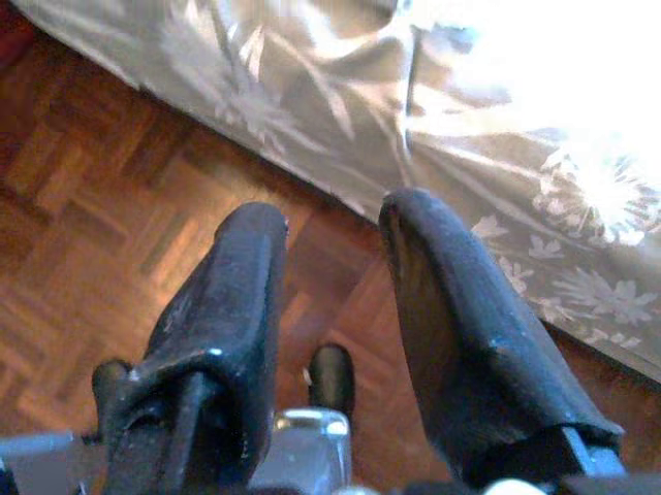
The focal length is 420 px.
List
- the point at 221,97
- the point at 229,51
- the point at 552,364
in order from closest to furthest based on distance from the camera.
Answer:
the point at 552,364 < the point at 229,51 < the point at 221,97

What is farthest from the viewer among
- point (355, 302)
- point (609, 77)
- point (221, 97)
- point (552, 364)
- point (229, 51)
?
point (355, 302)

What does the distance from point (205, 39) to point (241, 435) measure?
0.34 meters

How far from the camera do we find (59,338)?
71.4 centimetres

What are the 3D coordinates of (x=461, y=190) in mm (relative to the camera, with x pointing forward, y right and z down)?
(332, 107, -43)

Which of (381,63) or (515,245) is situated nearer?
(381,63)

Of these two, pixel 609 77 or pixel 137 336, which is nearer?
pixel 609 77

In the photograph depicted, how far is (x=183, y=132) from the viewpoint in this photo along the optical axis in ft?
2.36

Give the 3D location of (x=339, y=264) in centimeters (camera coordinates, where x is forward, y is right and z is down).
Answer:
(69.9, 1.9, 3.4)

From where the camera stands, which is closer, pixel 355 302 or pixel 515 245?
pixel 515 245

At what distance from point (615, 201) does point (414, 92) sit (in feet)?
0.51

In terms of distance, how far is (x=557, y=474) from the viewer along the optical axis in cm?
6.2

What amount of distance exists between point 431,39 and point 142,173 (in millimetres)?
598

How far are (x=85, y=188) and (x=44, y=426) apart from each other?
1.354 ft

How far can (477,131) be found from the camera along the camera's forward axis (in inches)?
11.26

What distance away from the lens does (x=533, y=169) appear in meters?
0.29

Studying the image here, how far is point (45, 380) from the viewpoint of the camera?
71.0cm

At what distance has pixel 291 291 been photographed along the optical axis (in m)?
0.70

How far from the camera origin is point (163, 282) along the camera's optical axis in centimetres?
71.2

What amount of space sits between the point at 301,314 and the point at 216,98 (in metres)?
0.39

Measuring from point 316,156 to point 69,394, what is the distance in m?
0.62

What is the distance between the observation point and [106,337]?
0.71m

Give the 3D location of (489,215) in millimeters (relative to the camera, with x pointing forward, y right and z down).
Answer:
(346, 135, -25)
